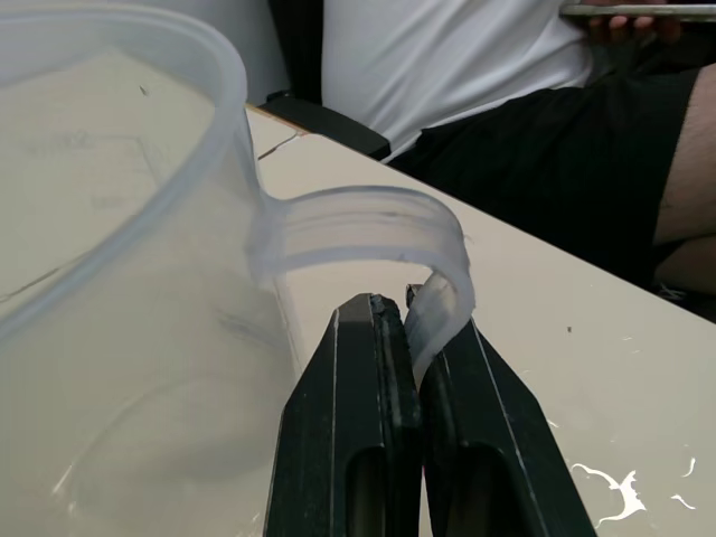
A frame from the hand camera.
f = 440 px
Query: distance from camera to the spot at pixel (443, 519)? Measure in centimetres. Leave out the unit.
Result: 6.3
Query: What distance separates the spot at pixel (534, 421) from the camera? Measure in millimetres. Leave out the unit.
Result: 60
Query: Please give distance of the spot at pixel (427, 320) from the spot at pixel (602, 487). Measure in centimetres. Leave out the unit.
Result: 12.6
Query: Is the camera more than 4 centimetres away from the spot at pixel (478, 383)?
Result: yes
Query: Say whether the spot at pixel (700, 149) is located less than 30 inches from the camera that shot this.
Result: yes
